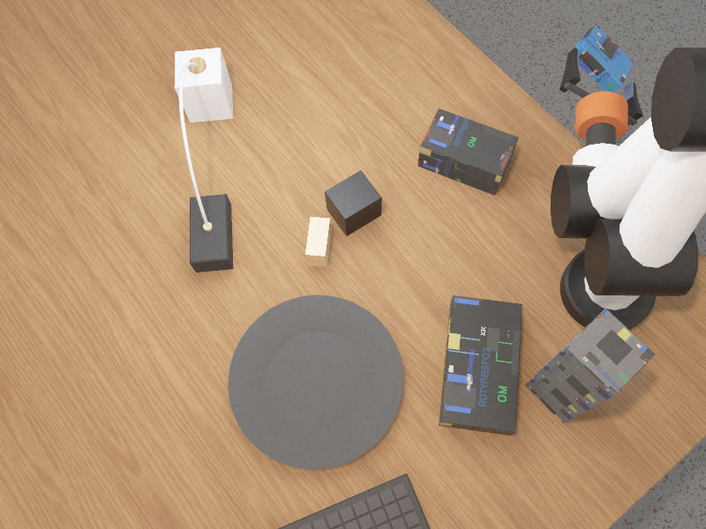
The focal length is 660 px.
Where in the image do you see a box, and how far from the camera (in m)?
(353, 203), 0.988 m

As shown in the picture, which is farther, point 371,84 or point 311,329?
point 371,84

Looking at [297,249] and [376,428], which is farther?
[297,249]

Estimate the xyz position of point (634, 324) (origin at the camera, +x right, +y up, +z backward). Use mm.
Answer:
(399, -86, -940)

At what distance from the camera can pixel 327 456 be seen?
90.1 cm

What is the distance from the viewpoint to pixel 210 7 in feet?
3.980

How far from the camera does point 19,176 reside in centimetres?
109.1

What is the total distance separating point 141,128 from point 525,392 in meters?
0.751

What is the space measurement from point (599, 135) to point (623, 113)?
0.048 metres

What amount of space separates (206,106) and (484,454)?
689 millimetres

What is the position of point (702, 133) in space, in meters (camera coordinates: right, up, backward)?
(0.325, 0.122, -0.618)

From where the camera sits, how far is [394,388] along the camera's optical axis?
0.932 metres

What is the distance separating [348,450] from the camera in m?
0.903

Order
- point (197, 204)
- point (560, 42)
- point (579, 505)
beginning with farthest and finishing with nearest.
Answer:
point (560, 42) → point (197, 204) → point (579, 505)

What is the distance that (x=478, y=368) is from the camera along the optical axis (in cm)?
91.9

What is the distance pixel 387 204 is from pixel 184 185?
0.332 m

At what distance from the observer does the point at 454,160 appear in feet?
3.334

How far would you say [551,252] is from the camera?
3.339 feet
